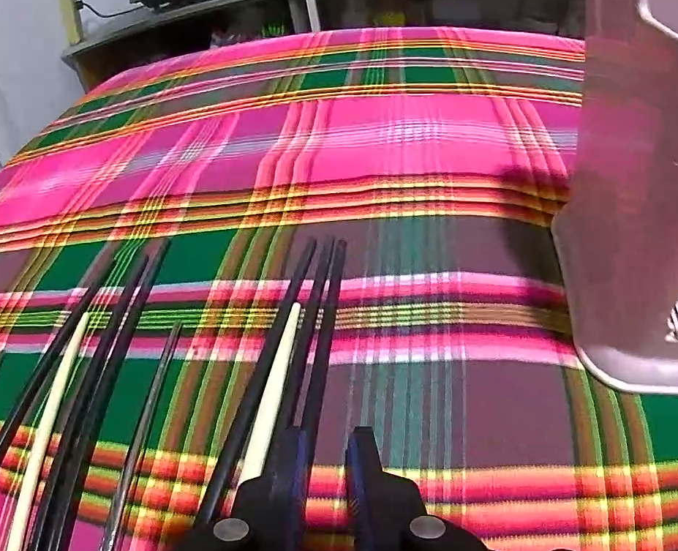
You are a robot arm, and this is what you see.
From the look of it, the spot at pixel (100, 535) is 11.4 cm from the camera.
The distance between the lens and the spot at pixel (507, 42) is 39.9 cm.
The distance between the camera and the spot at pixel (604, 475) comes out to 10.8 cm.
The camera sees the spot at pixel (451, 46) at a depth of 38.8 cm.
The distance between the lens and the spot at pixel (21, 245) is 24.4 cm.
